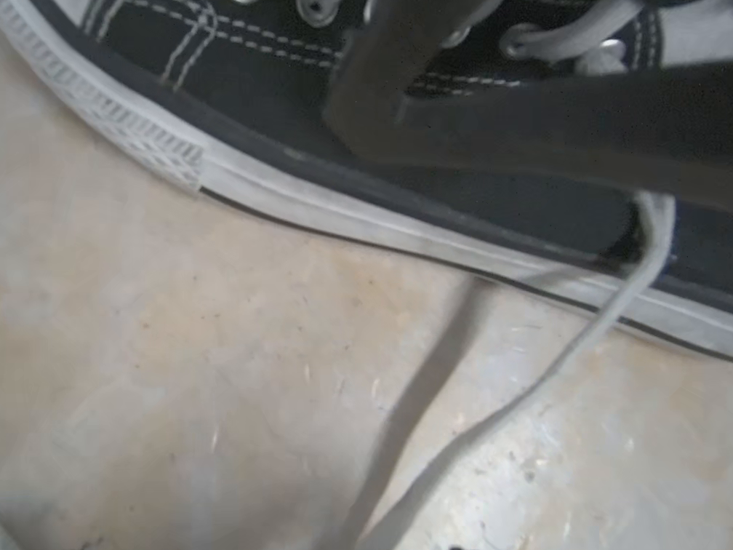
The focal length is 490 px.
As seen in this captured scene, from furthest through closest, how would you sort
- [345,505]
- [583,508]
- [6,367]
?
[583,508] > [345,505] > [6,367]

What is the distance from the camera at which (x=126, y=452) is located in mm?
100

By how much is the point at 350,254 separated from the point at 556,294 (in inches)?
2.01

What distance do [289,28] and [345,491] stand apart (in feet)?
0.32

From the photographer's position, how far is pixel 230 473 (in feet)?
0.35

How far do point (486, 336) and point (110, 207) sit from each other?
0.10m

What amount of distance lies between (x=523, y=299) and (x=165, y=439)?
0.318ft

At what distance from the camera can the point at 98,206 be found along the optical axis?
107mm

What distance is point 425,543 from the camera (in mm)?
120

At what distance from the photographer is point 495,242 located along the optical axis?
0.394 ft

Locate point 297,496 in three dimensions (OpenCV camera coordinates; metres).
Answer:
(-0.016, 0.048, 0.112)

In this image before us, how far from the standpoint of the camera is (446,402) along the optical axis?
0.13 m

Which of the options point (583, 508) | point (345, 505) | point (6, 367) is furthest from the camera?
point (583, 508)

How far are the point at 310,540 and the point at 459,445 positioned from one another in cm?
4.3

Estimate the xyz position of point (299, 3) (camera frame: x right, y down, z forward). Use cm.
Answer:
(-1.4, -5.2, 10.1)

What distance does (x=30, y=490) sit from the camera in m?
0.09

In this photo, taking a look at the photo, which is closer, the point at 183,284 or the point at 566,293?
the point at 183,284

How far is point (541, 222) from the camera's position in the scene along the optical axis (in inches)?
4.77

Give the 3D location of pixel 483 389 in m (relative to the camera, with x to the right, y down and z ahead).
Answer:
(0.028, 0.027, 0.133)

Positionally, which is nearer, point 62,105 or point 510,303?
point 62,105

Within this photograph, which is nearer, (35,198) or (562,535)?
(35,198)

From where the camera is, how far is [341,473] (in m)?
0.12

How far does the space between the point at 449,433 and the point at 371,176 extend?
0.204ft
